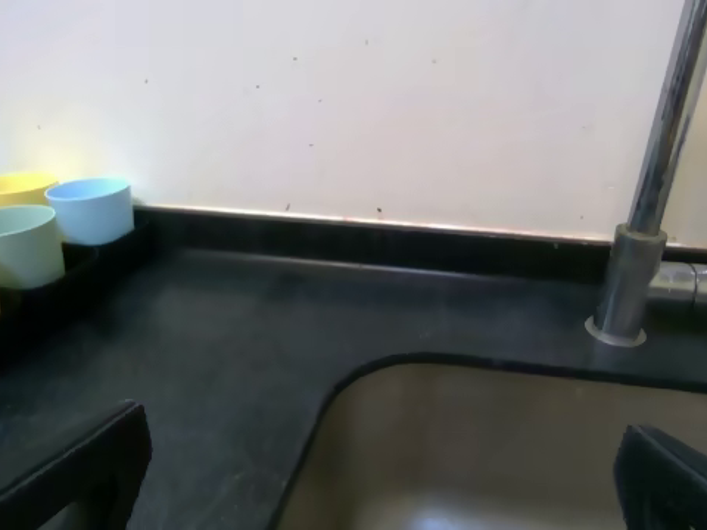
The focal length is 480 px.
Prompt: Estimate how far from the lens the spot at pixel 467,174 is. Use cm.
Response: Somewhere near 46.8 cm.

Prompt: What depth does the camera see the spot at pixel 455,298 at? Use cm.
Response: It's roughly 45.2 cm from the lens.

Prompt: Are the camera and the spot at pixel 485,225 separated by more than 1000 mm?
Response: No.

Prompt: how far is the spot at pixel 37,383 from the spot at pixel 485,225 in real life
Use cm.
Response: They're about 40.6 cm apart.

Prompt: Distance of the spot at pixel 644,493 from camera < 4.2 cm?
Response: No.

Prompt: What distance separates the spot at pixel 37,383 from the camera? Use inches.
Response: Roughly 14.5 in from the viewpoint.

